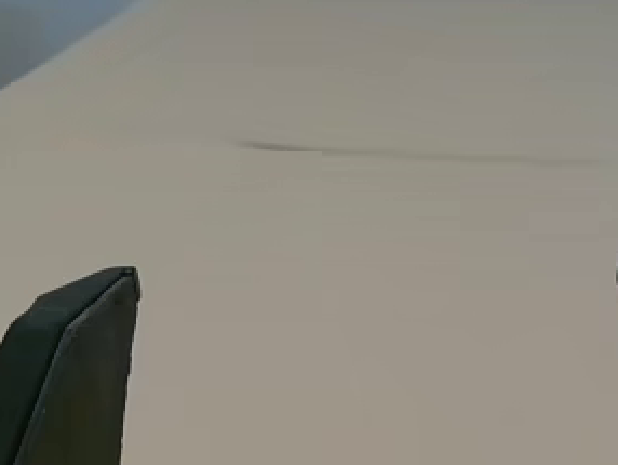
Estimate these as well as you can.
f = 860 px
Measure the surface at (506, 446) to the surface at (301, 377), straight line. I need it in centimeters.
About 7.3 cm.
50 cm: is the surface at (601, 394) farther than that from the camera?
no
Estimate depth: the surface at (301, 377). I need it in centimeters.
Somewhere near 29.1 cm.
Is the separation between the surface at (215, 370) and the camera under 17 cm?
no
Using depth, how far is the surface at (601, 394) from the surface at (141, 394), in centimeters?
They're about 15.3 cm apart.
